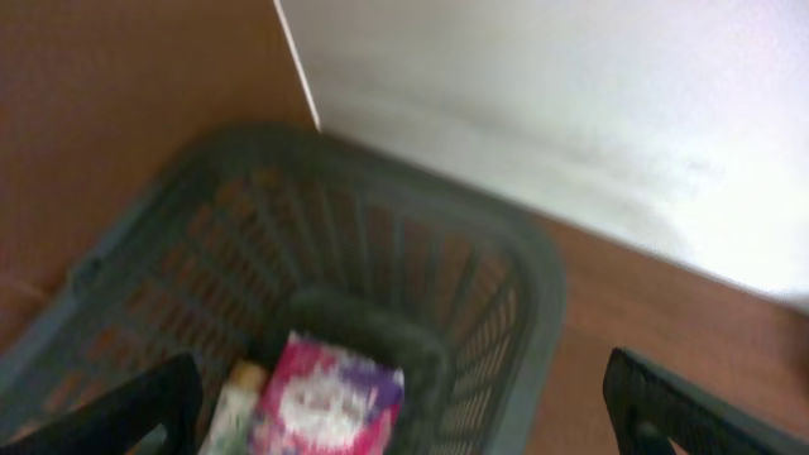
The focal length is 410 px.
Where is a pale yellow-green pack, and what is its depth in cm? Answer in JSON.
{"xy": [234, 405], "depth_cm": 41.8}
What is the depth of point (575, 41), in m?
0.390
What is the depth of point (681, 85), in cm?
37.7
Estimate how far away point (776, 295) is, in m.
0.537
